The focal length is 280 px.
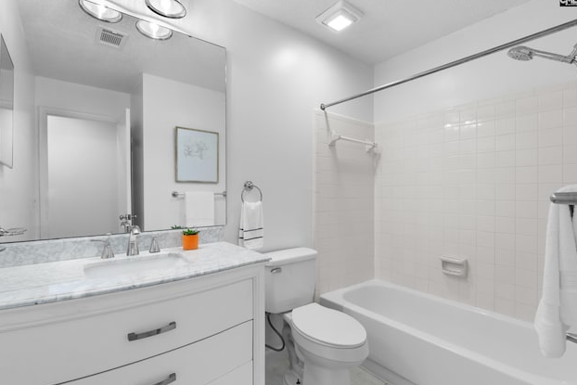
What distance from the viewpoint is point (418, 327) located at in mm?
2204

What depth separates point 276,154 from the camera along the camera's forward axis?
198 centimetres

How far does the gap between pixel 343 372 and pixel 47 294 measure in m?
1.39

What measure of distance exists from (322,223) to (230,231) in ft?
2.61

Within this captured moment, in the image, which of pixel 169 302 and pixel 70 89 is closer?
pixel 169 302

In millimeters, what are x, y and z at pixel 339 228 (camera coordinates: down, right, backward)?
(306, 427, -2340)

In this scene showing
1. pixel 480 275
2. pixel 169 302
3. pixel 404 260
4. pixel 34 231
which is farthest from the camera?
pixel 404 260

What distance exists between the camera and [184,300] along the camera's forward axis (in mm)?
1024

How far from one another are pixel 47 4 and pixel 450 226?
2.75m

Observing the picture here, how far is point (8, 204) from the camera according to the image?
110 cm

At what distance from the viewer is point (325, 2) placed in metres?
1.78

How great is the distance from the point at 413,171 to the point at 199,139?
178 cm

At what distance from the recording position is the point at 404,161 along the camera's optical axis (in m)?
2.46

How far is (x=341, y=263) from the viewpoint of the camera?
7.71 feet

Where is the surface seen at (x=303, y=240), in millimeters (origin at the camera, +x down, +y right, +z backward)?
(371, 117, -2124)

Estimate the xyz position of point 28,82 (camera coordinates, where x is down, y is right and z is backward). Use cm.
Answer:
(-48, -112, -118)

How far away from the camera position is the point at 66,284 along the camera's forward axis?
0.89 m

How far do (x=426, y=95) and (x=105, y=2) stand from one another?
228 centimetres

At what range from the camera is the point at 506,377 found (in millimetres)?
1287

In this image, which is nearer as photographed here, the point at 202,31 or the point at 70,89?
the point at 70,89

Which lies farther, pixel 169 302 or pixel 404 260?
pixel 404 260

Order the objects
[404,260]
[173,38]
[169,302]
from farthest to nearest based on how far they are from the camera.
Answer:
[404,260] → [173,38] → [169,302]

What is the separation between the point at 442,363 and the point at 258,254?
46.8 inches
